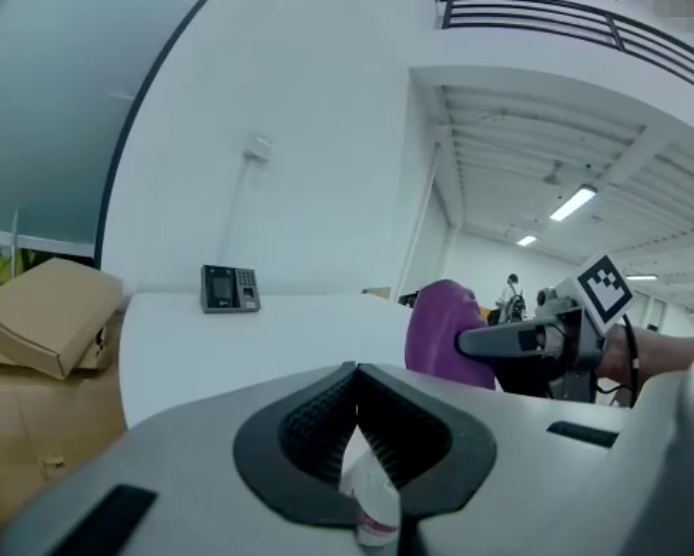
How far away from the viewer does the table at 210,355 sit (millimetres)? Close to 364 millimetres.
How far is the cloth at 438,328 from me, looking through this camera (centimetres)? Depth: 22.8 centimetres.
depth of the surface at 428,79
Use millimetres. It's about 1233 millimetres away.
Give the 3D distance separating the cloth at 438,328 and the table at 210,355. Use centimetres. My estimate is 39.8 centimetres.
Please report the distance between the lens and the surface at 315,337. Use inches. I'd estimate 22.9 inches.
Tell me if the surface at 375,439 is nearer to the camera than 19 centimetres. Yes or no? Yes.
